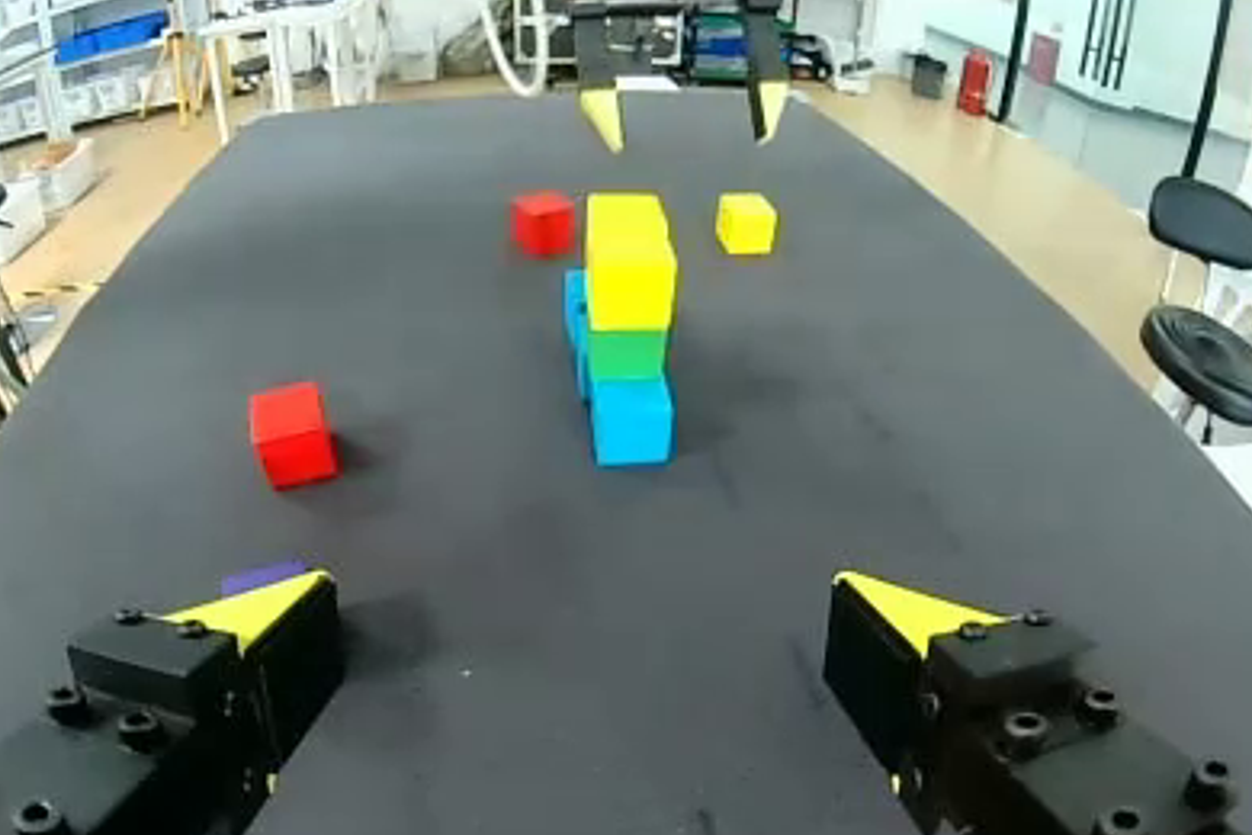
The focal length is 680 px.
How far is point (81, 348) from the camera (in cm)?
33.0
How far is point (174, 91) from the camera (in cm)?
360.7
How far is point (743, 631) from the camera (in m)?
0.217
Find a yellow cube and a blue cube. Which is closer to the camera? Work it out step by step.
Yellow cube: at (634, 274), depth ≈ 24.5 cm
Blue cube: at (634, 409), depth ≈ 27.0 cm
Compare the depths: 24.5 < 27.0
Closer: yellow cube
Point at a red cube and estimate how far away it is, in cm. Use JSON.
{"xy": [290, 435], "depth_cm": 24.6}
